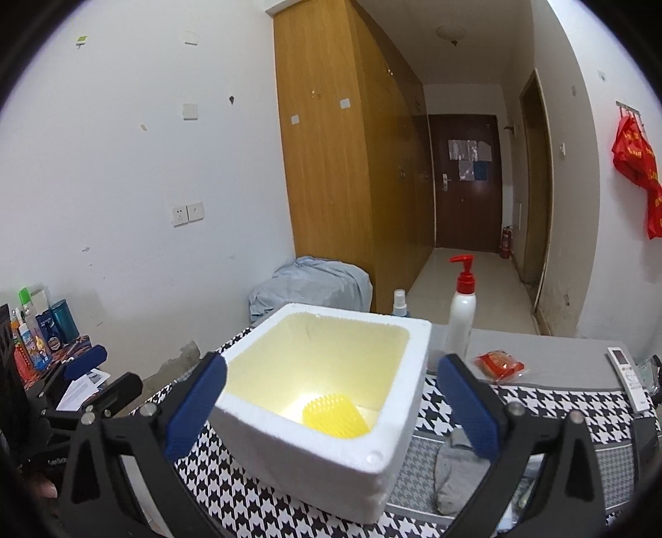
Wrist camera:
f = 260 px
Prompt: Compare the spot at column 209, row 375 with the spot at column 153, row 190: which one is closer to the camera? Use a full sentence.
Response: Weighing the spot at column 209, row 375 against the spot at column 153, row 190 for camera distance, the nearer is the spot at column 209, row 375.

Prompt: Find the real distance, not the image one, between the spot at column 511, row 277 and the spot at column 209, row 375. Answer in metres. Use a full sentence.
Response: The Euclidean distance from the spot at column 511, row 277 to the spot at column 209, row 375 measures 3.10 metres.

Prompt: distance from camera to the spot at column 257, row 277? Answer in metres. Use a full sentence.
Response: The spot at column 257, row 277 sits 1.50 metres from the camera.

Prompt: What's the distance between the spot at column 257, row 216 and the spot at column 257, row 277? Answer in metres. Use a full sentence.
Response: The spot at column 257, row 277 lies at a distance from the spot at column 257, row 216 of about 0.37 metres.

Prompt: Compute the norm of the vector from the spot at column 153, row 190 to the spot at column 330, row 123. Answer in metres. Use a full sentence.
Response: A string stretched from the spot at column 153, row 190 to the spot at column 330, row 123 would measure 1.03 metres.

Prompt: From where this photo was taken, how far away is the spot at column 330, row 123? Answer in metres. Use a full sentence.
Response: The spot at column 330, row 123 sits 1.29 metres from the camera.

Prompt: Quick one: the spot at column 338, row 271 nearer the lens than the spot at column 511, row 277?
Response: Yes

Prompt: depth of the spot at column 257, row 216
Answer in metres. Use a full sentence.
Response: The spot at column 257, row 216 appears at a camera distance of 1.43 metres.

